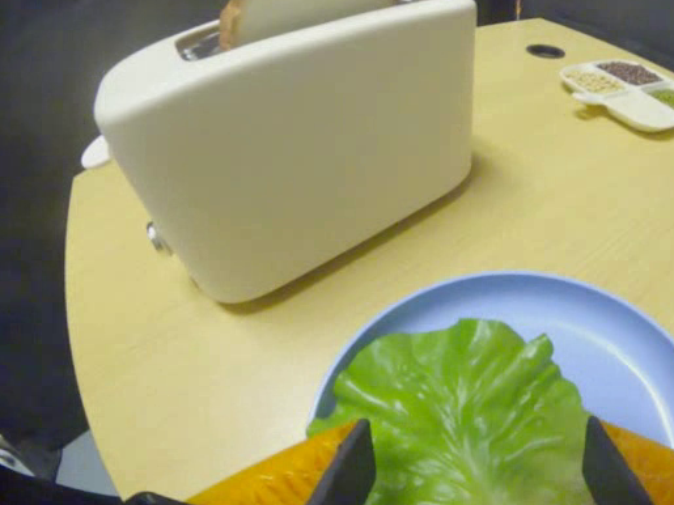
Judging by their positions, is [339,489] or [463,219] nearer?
[339,489]

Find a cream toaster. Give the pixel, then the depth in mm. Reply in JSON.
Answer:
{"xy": [293, 147], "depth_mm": 209}

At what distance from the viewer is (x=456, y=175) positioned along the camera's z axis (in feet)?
0.972

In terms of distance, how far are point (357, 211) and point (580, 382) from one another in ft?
0.575

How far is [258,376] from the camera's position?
10.09 inches

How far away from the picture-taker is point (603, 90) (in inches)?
14.61

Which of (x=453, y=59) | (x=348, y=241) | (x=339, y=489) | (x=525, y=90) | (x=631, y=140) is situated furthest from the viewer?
(x=525, y=90)

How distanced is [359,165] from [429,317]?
10.5 cm

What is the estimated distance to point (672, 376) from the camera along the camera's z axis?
0.165 meters

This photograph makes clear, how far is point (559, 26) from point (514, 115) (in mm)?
380

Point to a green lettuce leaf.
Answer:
(467, 441)

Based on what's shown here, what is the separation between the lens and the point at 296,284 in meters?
0.296

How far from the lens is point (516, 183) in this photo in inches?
12.79

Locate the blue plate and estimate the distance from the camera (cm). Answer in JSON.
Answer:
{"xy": [640, 368], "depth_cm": 18.0}

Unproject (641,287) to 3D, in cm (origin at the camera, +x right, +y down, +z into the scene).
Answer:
(20.2, 2.7, 23.5)

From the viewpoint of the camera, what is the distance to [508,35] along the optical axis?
1.796 feet

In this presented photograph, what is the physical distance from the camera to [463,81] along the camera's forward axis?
23.5 cm

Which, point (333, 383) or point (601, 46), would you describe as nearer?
point (333, 383)

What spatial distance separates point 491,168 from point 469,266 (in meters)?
0.119

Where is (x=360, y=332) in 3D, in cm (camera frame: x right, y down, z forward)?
(1.1, 4.7, 21.7)
